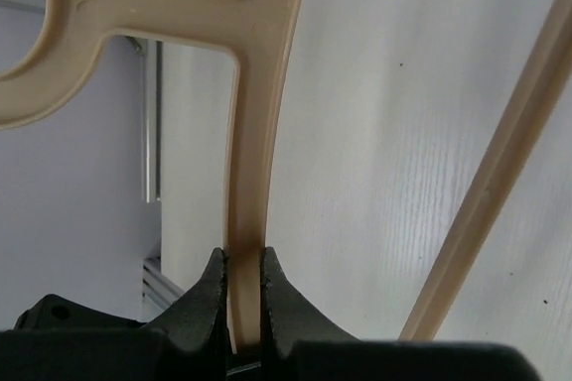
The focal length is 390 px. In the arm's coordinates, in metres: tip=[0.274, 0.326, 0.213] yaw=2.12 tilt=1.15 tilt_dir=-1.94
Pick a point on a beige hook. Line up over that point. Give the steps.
Beige hook: at (547, 70)
Where the gripper would land: (247, 253)
Gap right in the picture ≈ 0.039 m
Gap up in the picture ≈ 0.094 m
Picture right, in the arm's axes = (cos(yaw), sin(yaw)) = (cos(2.12), sin(2.12)) = (-0.522, 0.853)
Picture up, in the arm's axes = (-sin(yaw), cos(yaw)) = (-0.853, -0.522)
Move = gap right × picture right + gap up × picture up = 0.039 × (-0.522, 0.853) + 0.094 × (-0.853, -0.522) = (-0.101, -0.016) m
Goal = tip + move = (0.274, 0.326) + (-0.101, -0.016) = (0.173, 0.310) m
Distance to move = √((-0.101)² + (-0.016)²) = 0.102 m
Lined up before the move (within 0.02 m)? 0.102 ≥ 0.02, so no
